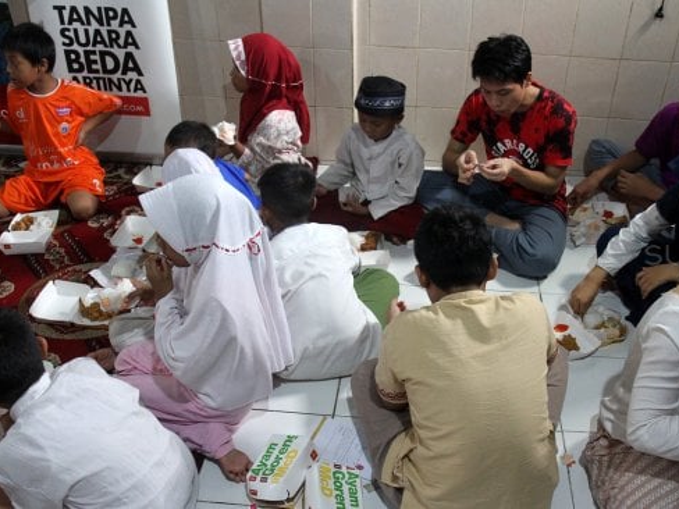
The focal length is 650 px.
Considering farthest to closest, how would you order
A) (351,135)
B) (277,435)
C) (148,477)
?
(351,135) → (277,435) → (148,477)

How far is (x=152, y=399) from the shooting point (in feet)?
7.15

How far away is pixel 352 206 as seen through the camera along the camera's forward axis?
10.7 feet

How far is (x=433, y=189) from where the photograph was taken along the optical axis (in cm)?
331

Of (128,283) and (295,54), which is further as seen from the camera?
(295,54)

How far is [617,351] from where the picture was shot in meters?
2.54

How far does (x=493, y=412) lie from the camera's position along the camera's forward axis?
1536 mm

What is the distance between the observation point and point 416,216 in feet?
10.5

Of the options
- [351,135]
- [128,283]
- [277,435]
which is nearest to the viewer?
[277,435]

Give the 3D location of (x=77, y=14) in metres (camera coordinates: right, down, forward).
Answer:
(-1.41, -1.29, 3.59)

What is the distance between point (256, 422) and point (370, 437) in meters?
0.53

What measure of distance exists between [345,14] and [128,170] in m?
1.59

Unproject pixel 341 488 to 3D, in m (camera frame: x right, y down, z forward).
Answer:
(0.01, 0.71, 1.95)

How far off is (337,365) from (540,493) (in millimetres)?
943

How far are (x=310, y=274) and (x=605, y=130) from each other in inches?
88.3

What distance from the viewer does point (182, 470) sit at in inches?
73.3

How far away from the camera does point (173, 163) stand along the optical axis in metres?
2.69

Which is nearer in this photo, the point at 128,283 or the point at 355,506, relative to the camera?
the point at 355,506

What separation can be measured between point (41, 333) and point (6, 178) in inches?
60.0

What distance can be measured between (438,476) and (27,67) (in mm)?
2837

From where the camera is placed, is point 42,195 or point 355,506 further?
point 42,195

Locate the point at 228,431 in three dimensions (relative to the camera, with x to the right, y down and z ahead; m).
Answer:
(-0.37, 0.59, 2.20)

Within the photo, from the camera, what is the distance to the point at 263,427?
2.27 m
